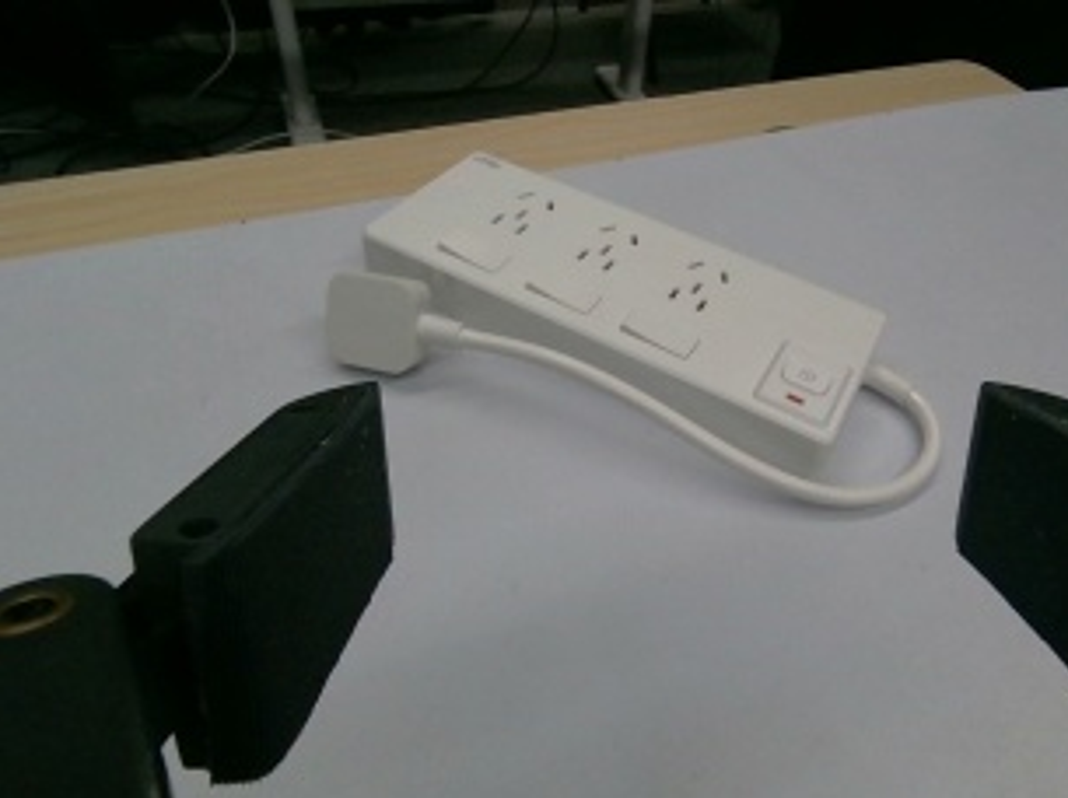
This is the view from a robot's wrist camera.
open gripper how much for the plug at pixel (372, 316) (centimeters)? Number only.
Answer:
4.7
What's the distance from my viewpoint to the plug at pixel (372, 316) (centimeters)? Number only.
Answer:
28.8
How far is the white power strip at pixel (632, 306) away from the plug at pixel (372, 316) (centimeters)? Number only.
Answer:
10.1
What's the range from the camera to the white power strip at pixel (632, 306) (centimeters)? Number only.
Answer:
31.0
